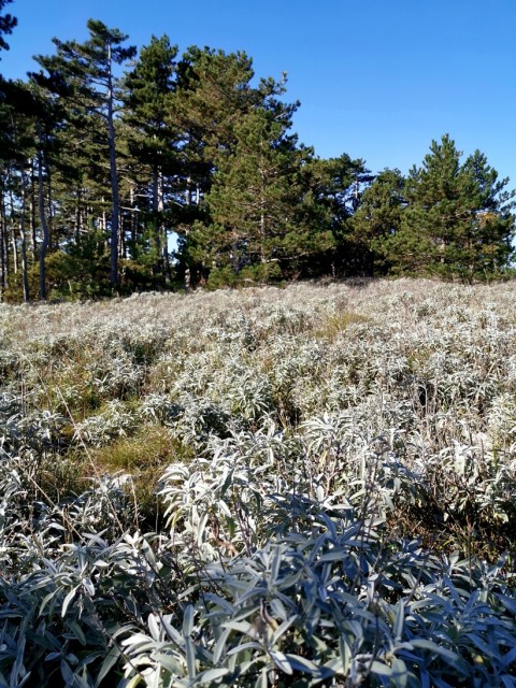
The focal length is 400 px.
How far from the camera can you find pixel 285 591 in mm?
1263

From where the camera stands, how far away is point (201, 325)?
27.1ft

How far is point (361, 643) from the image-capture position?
1.06 metres

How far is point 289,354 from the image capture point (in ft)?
18.3

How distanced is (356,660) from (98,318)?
908 cm

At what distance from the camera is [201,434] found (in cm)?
366

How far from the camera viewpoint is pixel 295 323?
305 inches

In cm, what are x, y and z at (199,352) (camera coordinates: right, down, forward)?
(-96, 13, 654)

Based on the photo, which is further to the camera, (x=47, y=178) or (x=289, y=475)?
(x=47, y=178)

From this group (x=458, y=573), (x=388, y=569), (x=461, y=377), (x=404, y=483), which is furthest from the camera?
(x=461, y=377)

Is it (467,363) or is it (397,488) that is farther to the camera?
(467,363)

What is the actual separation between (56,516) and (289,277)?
736 inches

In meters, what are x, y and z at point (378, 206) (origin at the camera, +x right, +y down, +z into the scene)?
(7.40, -8.39, 24.39)

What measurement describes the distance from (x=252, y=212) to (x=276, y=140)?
10.9 ft

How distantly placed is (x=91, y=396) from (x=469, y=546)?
4.37m

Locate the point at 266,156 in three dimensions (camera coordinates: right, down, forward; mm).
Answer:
(338, -7860, 16703)

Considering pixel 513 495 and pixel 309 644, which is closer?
pixel 309 644

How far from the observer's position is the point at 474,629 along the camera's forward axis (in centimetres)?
128

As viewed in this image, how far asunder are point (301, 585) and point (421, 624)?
1.46 ft

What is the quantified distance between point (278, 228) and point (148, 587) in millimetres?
17531

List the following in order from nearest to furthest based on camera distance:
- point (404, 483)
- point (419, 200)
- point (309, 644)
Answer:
point (309, 644), point (404, 483), point (419, 200)

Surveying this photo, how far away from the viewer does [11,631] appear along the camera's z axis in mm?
1452

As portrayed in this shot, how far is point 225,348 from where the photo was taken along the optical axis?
6129 millimetres
